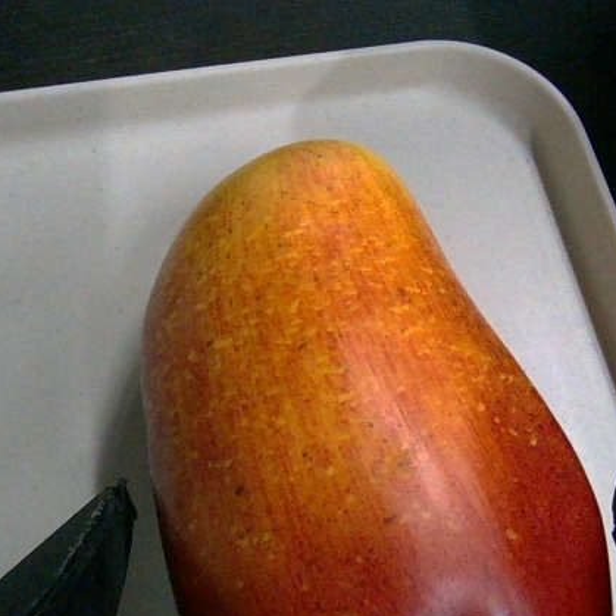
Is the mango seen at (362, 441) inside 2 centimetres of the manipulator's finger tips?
no
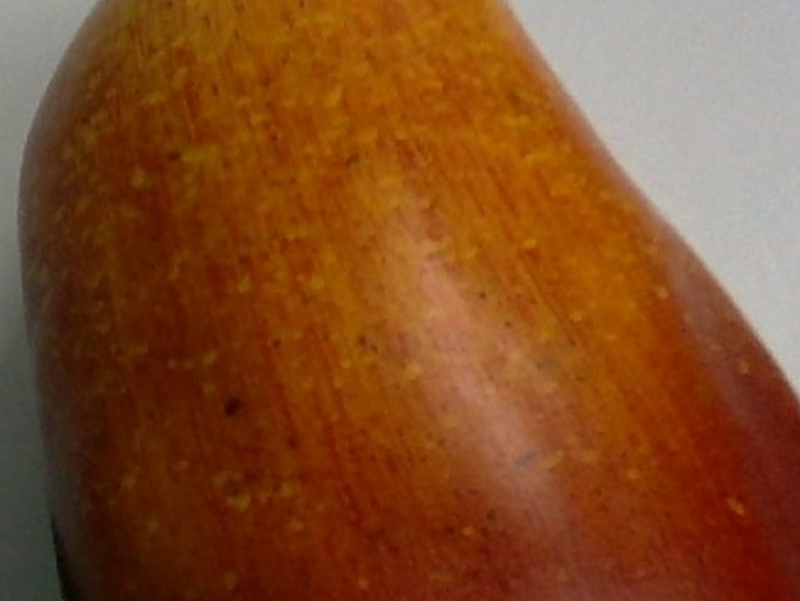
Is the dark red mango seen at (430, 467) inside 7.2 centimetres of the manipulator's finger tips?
yes
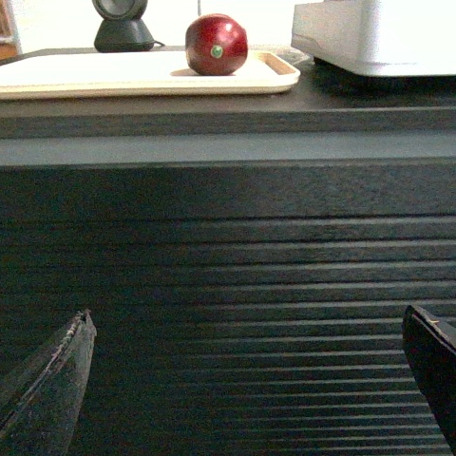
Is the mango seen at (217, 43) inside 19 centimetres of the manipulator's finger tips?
no
